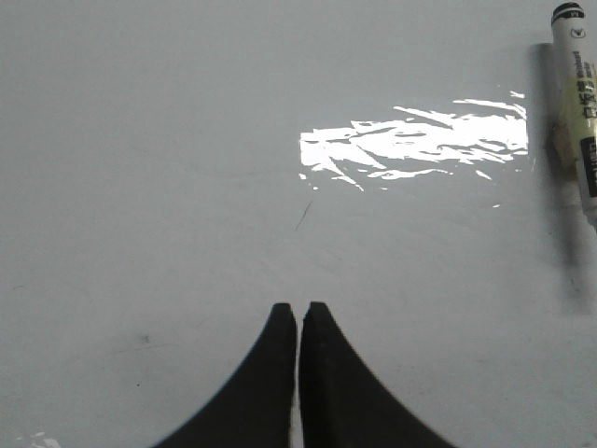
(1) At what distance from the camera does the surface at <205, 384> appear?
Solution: About 0.187 meters from the camera.
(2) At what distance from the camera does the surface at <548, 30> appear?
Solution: About 0.252 meters from the camera.
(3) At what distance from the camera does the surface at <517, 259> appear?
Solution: About 0.206 meters from the camera.
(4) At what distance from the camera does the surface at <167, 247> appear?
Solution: About 0.209 meters from the camera.
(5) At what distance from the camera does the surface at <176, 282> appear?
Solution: About 0.203 meters from the camera.
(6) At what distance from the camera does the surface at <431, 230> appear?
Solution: About 0.212 meters from the camera.
